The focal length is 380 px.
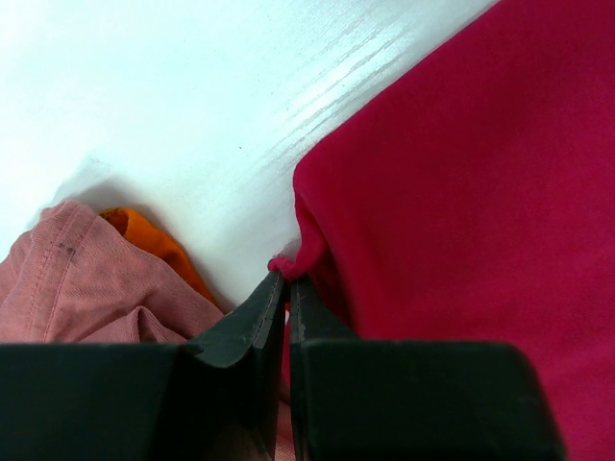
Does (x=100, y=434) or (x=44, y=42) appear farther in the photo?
(x=44, y=42)

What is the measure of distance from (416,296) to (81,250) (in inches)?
5.03

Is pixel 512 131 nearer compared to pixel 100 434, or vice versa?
pixel 100 434

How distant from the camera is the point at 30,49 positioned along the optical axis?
14.3cm

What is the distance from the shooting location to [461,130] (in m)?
0.114

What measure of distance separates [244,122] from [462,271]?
0.095 metres

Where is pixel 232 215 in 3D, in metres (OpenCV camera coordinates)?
(-0.028, -0.008, 0.149)

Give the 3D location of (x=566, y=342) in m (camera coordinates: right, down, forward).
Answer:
(0.099, 0.040, 0.140)

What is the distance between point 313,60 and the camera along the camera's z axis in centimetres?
11.5

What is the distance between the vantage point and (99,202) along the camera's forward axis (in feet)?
0.548

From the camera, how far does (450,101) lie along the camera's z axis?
0.110 metres

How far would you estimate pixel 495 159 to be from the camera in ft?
0.388

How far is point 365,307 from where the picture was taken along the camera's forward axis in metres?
0.148

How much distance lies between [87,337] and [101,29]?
0.111m

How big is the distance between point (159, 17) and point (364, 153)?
82 millimetres

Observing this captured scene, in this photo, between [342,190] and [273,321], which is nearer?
[273,321]

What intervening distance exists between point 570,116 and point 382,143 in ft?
0.177

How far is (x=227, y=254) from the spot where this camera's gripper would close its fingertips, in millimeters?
30

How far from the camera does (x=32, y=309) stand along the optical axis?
5.54 inches

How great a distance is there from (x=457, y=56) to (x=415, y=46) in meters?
0.012

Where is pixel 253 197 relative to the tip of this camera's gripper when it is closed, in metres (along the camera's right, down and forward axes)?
(-0.014, -0.032, -0.007)

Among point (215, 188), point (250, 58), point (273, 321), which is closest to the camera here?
point (273, 321)

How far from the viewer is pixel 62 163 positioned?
6.44 inches

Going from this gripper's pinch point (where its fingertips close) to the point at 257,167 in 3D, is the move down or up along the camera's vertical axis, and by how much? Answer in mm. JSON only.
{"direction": "up", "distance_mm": 42}

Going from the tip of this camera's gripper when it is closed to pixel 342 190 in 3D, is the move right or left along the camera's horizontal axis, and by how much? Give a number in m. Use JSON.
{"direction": "right", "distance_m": 0.019}

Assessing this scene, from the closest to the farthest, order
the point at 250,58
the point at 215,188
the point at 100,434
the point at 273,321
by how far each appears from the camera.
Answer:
the point at 100,434, the point at 273,321, the point at 250,58, the point at 215,188

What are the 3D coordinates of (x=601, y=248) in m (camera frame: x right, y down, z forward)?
(0.099, 0.004, 0.123)
